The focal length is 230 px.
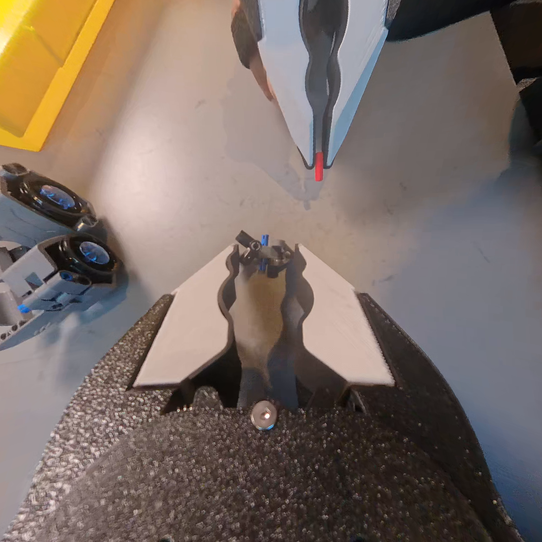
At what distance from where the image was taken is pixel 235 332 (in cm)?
14.7

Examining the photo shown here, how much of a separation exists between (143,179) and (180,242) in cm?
6.0

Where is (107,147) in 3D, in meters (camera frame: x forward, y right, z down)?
(0.179, -0.128, -0.097)

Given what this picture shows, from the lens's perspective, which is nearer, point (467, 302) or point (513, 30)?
point (467, 302)

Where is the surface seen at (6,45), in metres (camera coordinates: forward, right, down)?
(0.133, -0.155, -0.132)

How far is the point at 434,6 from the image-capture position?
18.5cm

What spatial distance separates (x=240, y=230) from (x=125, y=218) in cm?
8.5

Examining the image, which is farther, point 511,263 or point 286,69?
point 511,263

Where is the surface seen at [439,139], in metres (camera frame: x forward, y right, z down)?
(0.174, 0.128, -0.100)

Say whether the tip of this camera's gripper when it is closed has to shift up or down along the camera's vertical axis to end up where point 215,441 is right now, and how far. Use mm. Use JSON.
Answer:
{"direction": "down", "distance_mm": 50}

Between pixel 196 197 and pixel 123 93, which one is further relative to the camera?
pixel 123 93

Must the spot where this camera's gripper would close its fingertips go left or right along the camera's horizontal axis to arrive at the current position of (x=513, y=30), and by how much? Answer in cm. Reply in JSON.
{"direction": "right", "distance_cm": 28.6}

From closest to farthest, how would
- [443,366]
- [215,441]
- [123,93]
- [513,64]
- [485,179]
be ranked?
[215,441] < [443,366] < [485,179] < [123,93] < [513,64]

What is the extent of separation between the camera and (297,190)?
16.7 centimetres

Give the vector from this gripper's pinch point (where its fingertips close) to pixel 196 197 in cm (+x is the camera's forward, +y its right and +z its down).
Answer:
(1.5, -5.5, -4.0)

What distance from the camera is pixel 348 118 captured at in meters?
0.128

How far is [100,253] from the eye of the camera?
0.439 feet

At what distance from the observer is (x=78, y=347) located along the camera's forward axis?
146 millimetres

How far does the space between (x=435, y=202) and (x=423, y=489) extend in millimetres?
175

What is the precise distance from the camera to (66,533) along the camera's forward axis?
0.037 metres

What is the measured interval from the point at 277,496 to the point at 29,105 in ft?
0.802

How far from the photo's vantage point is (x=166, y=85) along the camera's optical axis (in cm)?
19.1

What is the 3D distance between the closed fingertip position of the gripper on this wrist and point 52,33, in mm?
207

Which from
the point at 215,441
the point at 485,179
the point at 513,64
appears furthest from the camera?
the point at 513,64

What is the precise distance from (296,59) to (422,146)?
0.388 feet

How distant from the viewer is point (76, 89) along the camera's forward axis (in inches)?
7.54

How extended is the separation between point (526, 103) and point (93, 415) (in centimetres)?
32.3
